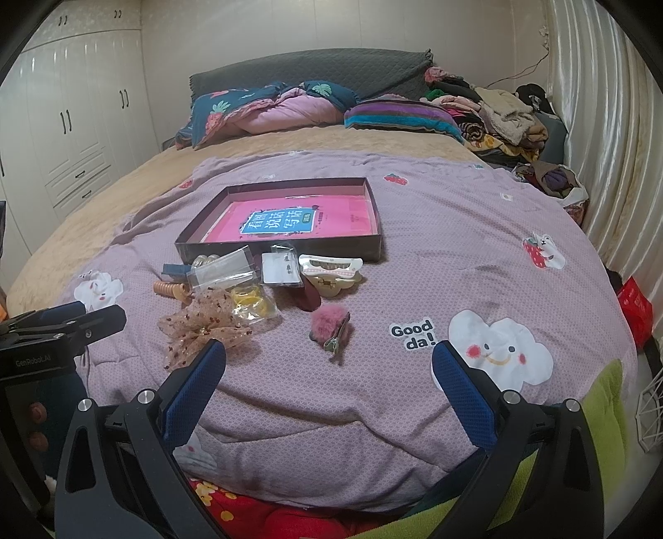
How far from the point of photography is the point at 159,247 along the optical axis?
15.74 inches

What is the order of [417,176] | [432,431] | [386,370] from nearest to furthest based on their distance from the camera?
[432,431] → [386,370] → [417,176]

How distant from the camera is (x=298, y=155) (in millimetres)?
734

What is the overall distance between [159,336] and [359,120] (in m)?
1.282

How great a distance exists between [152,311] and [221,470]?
22.5 cm

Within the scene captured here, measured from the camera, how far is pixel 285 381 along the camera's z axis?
21.9cm

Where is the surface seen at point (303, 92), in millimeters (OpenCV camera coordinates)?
(-155, -1059, 1224)

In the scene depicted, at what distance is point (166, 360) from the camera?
0.226 m

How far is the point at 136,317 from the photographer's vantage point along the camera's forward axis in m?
0.275

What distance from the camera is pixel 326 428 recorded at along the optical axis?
0.640 ft

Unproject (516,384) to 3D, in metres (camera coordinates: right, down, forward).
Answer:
(0.187, 0.112, 0.184)

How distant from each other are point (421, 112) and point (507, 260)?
1.121m

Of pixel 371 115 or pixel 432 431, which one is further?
pixel 371 115

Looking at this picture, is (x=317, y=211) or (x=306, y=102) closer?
(x=317, y=211)

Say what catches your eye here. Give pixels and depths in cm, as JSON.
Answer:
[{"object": "fluffy pink clip", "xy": [330, 326], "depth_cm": 23.5}]

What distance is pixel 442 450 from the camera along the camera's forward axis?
0.165 meters

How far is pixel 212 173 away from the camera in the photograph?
0.656 metres

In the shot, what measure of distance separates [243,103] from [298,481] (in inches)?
61.00
